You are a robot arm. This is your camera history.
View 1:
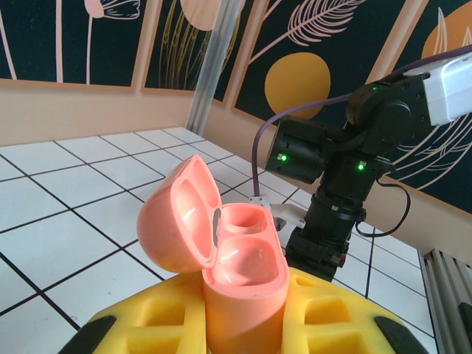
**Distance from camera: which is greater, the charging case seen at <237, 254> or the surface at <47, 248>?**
The surface at <47, 248>.

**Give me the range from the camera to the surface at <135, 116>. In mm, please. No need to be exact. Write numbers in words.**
Seven hundred two millimetres.

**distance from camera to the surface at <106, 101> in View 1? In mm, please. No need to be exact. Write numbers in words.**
Six hundred eleven millimetres.

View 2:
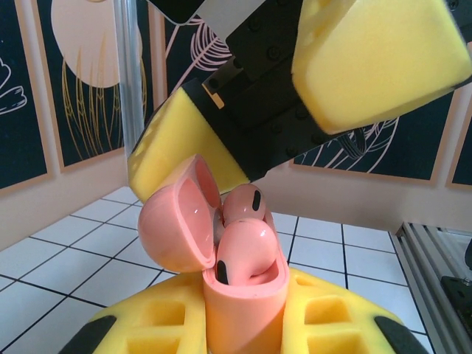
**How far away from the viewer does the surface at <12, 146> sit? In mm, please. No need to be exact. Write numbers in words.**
Five hundred twenty-one millimetres.

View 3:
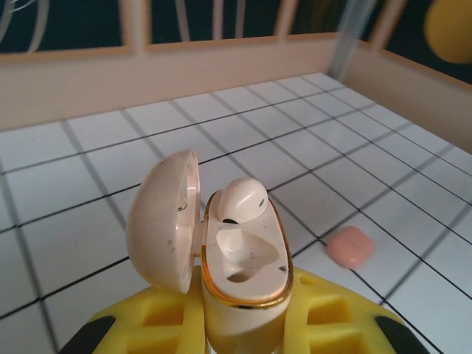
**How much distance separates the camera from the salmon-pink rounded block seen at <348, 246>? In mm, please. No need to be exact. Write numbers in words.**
Three hundred fifty-five millimetres.

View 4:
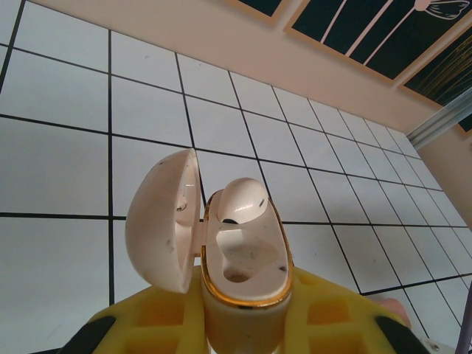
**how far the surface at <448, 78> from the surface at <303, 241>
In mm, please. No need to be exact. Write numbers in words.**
Six hundred eleven millimetres.

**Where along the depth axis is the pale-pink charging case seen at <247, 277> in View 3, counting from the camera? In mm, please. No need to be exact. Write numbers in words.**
Seventy-one millimetres.

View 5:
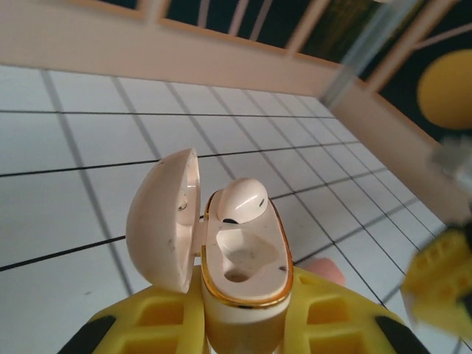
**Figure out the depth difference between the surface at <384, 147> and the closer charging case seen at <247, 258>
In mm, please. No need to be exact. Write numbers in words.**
Seven hundred twenty-three millimetres.

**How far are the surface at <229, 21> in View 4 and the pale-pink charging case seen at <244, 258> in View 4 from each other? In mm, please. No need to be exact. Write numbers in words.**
Four hundred fifty-five millimetres.

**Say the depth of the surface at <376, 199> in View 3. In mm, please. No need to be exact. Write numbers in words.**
Four hundred sixty-three millimetres.

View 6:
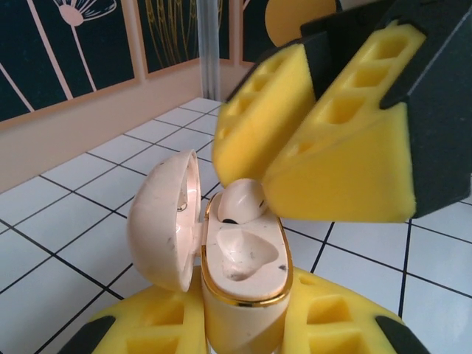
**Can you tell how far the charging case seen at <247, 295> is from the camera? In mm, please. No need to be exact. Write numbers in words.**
Sixty-three millimetres.

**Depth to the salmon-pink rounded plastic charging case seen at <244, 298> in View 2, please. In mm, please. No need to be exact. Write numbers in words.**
Sixty-one millimetres.

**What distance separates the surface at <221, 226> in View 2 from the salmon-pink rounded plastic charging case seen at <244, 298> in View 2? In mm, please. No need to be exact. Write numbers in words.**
Twenty-seven millimetres.

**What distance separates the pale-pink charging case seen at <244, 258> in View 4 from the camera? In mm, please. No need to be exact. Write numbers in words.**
Seventy-six millimetres.

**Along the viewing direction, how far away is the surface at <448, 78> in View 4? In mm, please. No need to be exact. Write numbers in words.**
Six hundred eighty-four millimetres.

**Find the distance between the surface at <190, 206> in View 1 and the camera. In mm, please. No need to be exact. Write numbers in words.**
Eighty-one millimetres.

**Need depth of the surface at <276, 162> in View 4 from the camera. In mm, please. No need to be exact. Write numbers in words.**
Four hundred thirty-eight millimetres.

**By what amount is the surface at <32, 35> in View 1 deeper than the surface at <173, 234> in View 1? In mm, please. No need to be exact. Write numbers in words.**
Three hundred seventy-three millimetres.

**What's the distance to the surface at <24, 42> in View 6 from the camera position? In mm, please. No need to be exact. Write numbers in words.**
Four hundred fifty-four millimetres.

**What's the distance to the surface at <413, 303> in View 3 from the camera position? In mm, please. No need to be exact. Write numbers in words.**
Three hundred thirty-three millimetres.

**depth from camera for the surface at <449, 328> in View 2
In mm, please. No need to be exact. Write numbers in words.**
Four hundred twelve millimetres.

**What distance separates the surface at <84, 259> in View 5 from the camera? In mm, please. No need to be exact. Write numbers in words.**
Two hundred sixty-six millimetres.

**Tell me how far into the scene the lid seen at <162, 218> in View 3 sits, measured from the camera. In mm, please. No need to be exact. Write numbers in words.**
Sixty-two millimetres.

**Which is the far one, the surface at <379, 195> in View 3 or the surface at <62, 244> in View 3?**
The surface at <379, 195> in View 3.

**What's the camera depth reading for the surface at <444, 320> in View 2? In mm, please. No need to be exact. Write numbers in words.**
Four hundred twenty-eight millimetres.

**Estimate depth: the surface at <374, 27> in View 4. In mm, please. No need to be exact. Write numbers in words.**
Five hundred sixteen millimetres.

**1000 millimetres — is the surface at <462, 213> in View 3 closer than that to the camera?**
Yes.

